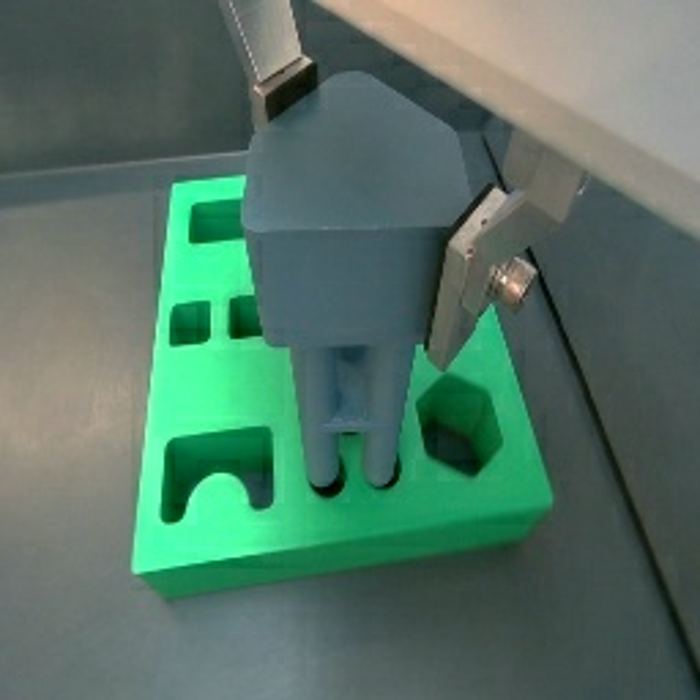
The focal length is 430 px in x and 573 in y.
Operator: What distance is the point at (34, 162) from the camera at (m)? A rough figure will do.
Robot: 0.41 meters.
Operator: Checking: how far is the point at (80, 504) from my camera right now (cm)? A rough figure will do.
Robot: 28 centimeters.
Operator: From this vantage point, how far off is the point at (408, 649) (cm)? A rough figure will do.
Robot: 25 centimeters.
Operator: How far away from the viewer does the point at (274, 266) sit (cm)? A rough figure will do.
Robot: 13 centimeters.
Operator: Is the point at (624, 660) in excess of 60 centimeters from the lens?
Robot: No.
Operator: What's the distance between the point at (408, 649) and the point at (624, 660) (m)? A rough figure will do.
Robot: 0.13 meters.
